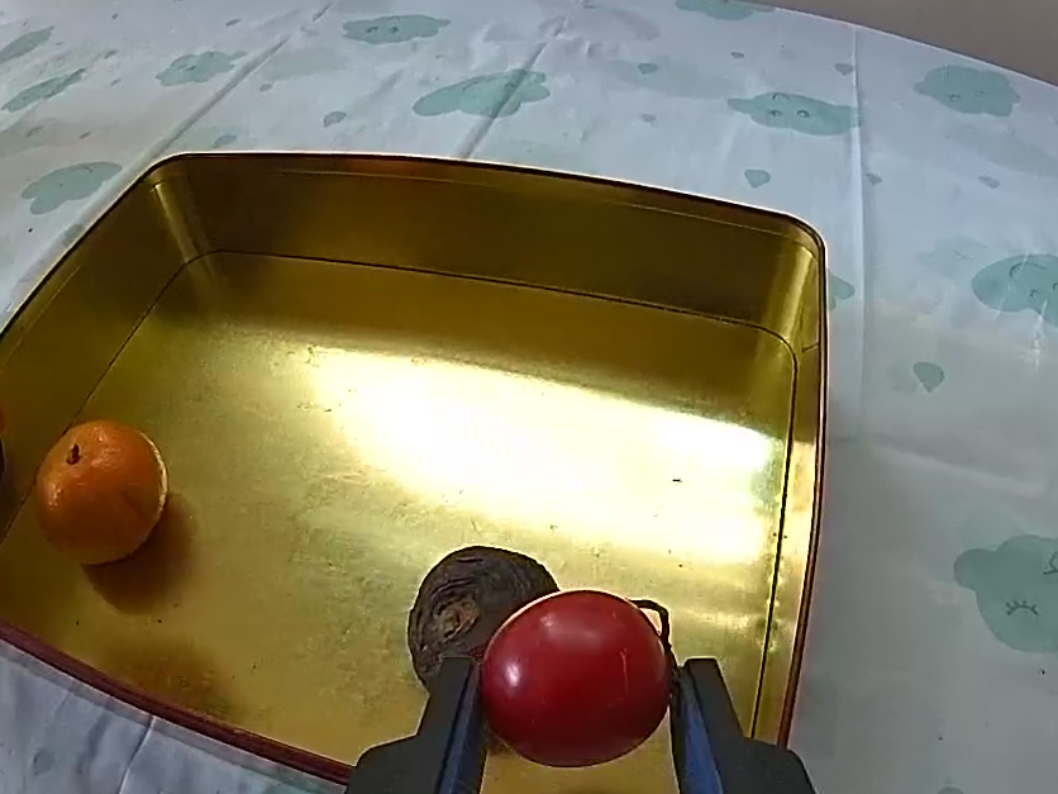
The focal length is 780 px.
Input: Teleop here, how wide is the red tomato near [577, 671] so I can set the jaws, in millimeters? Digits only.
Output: 28
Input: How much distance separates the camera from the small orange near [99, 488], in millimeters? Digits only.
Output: 185
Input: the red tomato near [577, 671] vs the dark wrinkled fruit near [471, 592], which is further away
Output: dark wrinkled fruit
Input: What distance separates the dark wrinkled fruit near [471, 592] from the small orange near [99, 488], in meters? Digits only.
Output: 0.110
